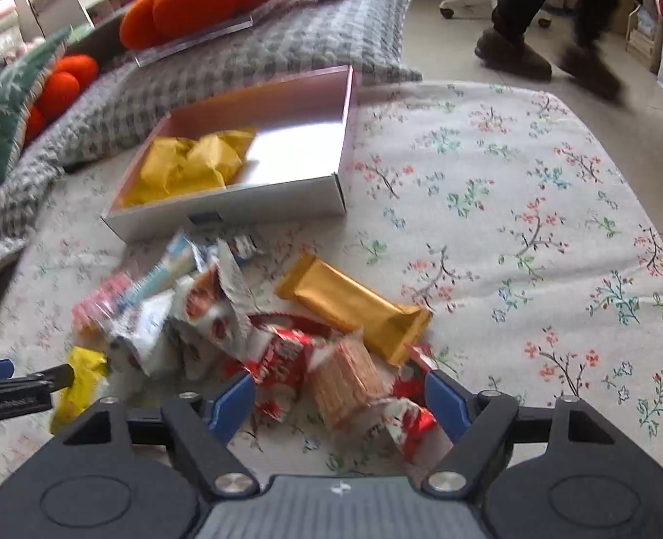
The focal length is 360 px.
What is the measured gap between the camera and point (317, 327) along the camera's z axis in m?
0.208

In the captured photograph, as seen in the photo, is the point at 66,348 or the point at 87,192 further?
the point at 87,192

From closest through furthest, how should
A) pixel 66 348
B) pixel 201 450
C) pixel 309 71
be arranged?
pixel 201 450 < pixel 66 348 < pixel 309 71

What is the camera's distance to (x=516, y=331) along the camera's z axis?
20.9 cm

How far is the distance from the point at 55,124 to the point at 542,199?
0.870m

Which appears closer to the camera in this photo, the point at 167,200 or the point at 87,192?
the point at 167,200

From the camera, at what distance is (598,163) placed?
0.279 m

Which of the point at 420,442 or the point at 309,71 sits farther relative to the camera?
the point at 309,71

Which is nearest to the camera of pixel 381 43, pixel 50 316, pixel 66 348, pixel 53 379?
pixel 53 379

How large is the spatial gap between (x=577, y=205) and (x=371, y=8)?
507 millimetres

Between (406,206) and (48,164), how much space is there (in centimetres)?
62.3

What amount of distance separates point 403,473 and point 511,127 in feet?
1.118

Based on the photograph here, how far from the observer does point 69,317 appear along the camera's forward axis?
31.5cm

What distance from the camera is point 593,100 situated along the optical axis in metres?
0.872

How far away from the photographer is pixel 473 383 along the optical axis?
0.197 meters

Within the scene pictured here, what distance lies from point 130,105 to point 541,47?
152.3 centimetres

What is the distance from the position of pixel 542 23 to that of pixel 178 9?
5.634 ft

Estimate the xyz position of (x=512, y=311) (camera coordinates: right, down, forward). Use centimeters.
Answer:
(11.9, 2.6, 21.7)

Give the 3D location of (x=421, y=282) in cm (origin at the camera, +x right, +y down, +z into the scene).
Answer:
(6.2, 0.9, 24.5)

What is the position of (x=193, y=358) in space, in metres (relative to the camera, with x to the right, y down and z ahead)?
(-0.096, 0.060, 0.233)

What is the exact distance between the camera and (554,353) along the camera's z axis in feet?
0.636

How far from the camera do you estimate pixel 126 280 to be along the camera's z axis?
29.1cm

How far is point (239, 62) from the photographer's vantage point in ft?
1.381
